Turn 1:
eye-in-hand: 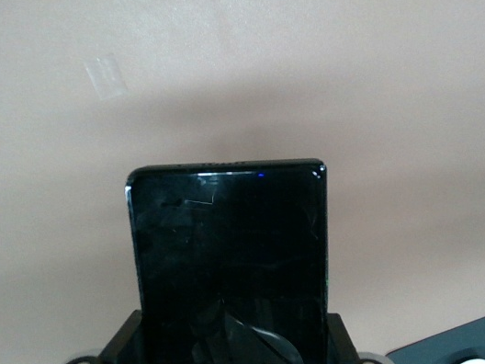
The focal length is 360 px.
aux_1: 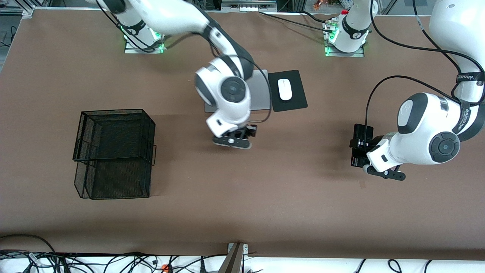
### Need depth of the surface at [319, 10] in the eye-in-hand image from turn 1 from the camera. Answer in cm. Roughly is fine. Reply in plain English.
Close to 28 cm.

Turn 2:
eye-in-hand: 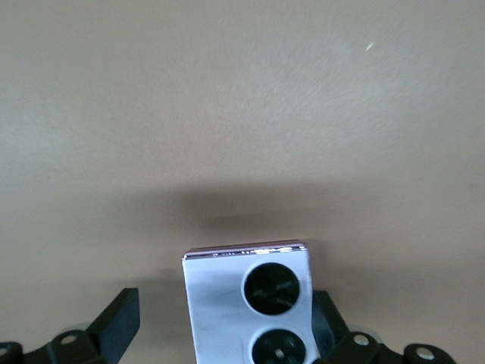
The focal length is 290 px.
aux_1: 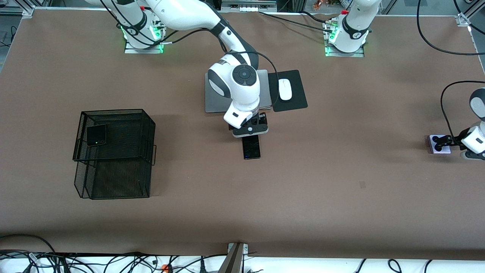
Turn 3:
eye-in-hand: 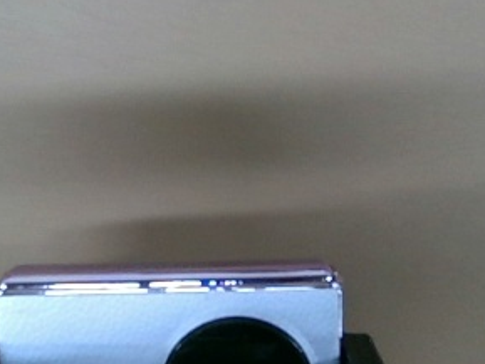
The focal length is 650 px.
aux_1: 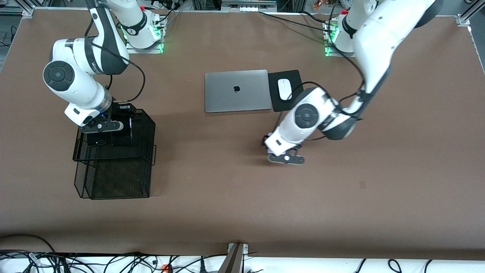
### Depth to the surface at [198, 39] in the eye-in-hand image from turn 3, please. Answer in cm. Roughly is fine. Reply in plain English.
Around 22 cm.

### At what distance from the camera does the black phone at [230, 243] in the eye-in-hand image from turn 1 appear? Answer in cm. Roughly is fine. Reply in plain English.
It's 13 cm away.

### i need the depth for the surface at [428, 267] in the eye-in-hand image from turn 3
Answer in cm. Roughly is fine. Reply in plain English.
The camera is 25 cm from the surface at [428, 267] in the eye-in-hand image from turn 3.

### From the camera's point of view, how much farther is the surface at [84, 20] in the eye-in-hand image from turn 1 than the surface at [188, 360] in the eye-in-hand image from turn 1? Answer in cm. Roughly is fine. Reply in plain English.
I'd say 13 cm.

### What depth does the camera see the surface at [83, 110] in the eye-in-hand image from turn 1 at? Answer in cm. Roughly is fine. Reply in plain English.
The camera is 29 cm from the surface at [83, 110] in the eye-in-hand image from turn 1.

